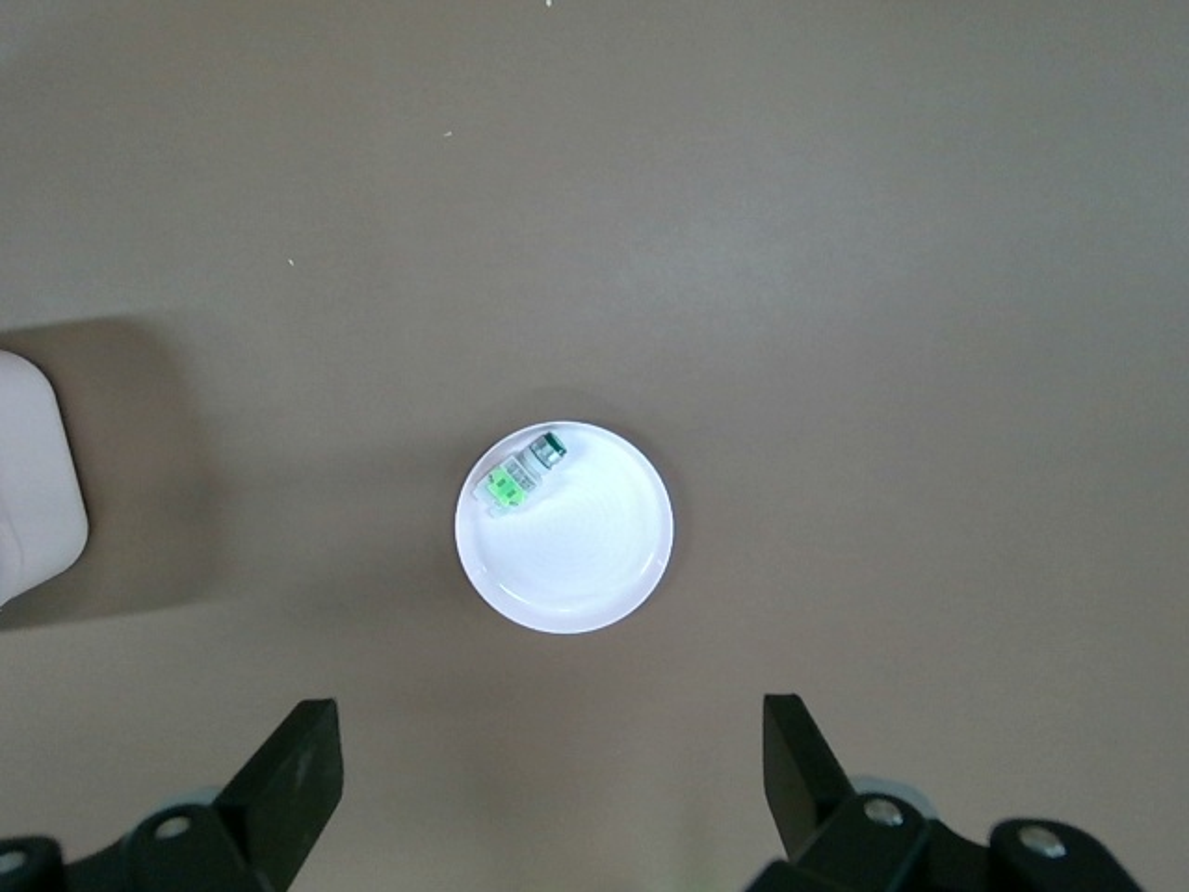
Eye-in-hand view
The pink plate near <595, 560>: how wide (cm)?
Best guess: 18.6 cm.
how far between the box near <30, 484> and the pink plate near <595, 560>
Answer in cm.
Estimated: 45.1 cm.
